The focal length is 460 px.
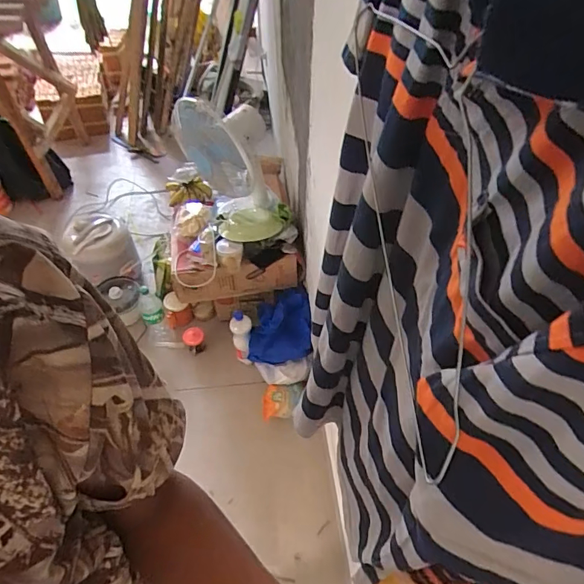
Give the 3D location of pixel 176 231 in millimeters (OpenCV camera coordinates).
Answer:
(-390, -202, 1539)

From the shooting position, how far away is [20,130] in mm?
2142

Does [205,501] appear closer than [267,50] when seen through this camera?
Yes

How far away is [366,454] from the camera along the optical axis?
511 mm

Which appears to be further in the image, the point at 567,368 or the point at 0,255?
the point at 0,255

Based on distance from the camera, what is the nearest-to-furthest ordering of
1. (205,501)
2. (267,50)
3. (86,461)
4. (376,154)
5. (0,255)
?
(0,255), (86,461), (376,154), (205,501), (267,50)

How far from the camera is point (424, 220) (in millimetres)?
331

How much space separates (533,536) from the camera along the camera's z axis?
21.7 centimetres

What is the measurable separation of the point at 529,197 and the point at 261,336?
55.04 inches

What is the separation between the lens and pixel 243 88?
8.188 ft

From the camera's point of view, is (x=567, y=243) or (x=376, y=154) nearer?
(x=567, y=243)

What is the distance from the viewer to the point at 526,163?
208 mm

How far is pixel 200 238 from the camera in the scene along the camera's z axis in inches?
58.67

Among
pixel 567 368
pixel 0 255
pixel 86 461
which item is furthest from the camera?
pixel 86 461

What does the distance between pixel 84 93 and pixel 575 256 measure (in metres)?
2.708

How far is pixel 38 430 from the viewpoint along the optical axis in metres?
0.214

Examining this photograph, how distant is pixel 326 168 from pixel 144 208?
4.199 ft

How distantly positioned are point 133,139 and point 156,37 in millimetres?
544

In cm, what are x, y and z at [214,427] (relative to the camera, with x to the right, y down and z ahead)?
(-26.9, 47.4, 158.1)

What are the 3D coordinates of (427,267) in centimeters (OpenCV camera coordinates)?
(9.8, -1.8, 33.2)

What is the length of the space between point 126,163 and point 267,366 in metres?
1.538

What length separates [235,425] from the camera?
157.4 cm

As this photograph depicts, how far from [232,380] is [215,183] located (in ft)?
2.301
